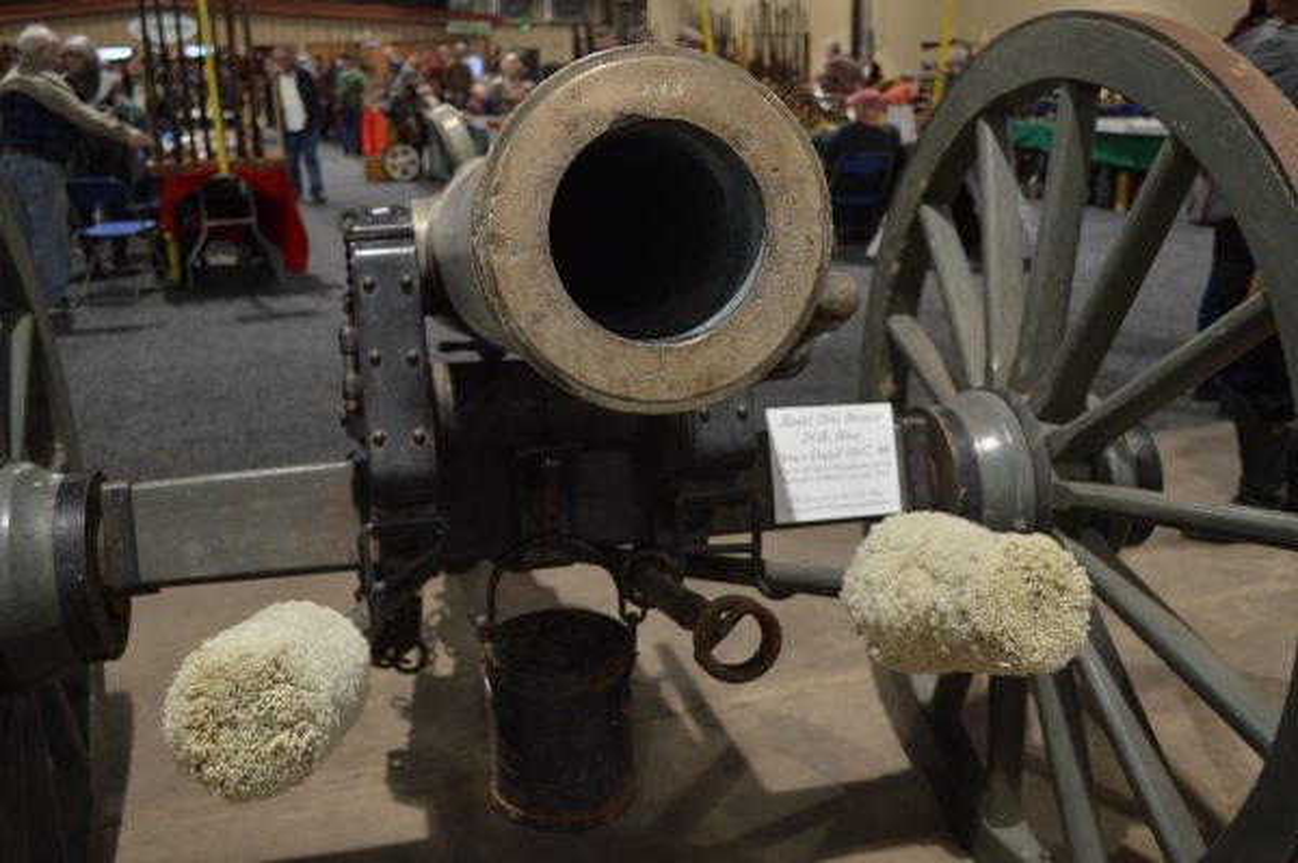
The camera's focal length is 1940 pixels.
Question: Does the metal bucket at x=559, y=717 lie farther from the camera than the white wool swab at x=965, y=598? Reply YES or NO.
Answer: YES

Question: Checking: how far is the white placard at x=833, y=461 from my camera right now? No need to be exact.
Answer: 201cm

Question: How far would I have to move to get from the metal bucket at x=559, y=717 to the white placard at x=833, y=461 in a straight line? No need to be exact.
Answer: 40cm

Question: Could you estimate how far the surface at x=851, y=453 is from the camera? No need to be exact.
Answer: 201cm

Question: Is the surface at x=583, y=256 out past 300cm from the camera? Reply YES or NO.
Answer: NO

